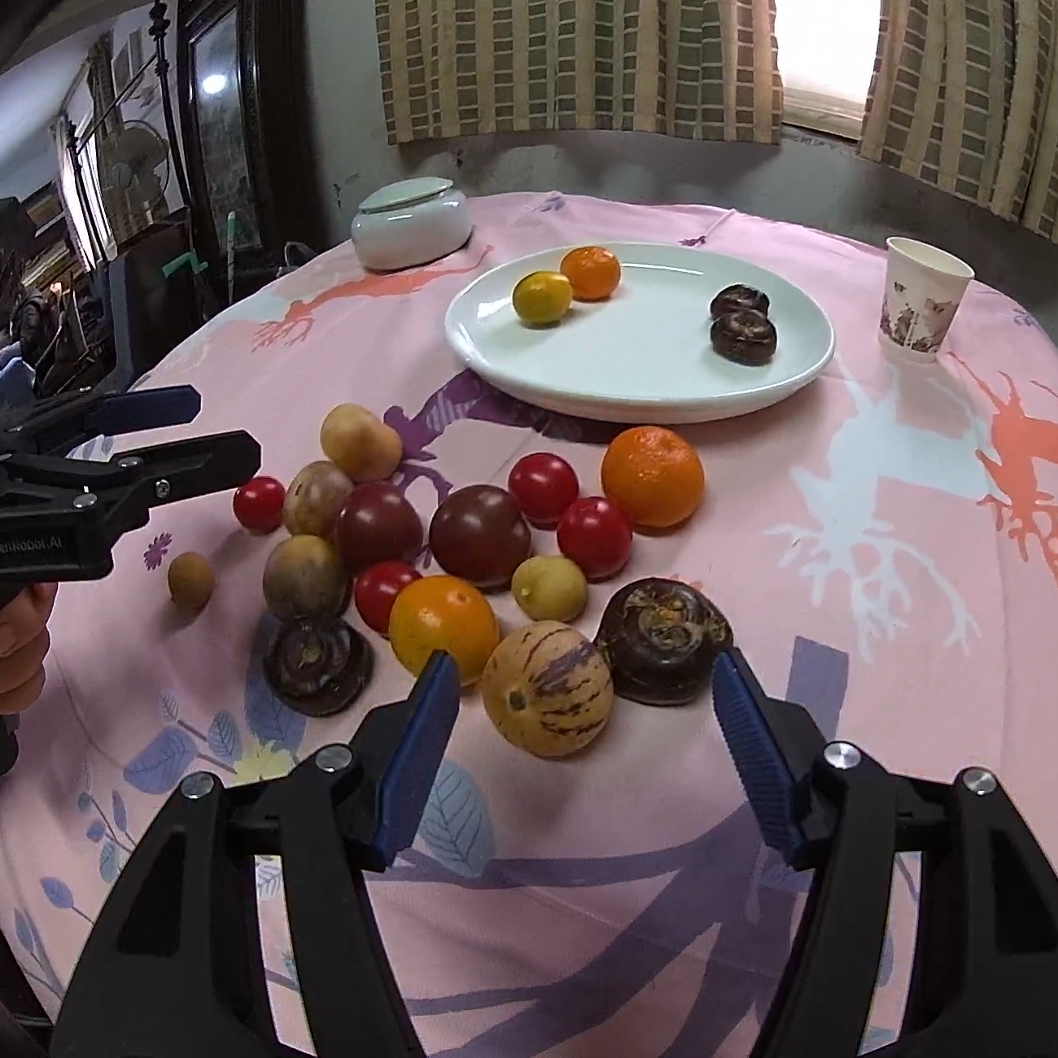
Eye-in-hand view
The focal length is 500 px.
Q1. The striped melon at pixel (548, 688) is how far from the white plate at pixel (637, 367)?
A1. 0.218 meters

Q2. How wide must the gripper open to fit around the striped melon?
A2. 0.040 meters

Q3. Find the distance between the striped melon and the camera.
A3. 0.135 meters

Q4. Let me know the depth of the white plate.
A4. 0.294 meters

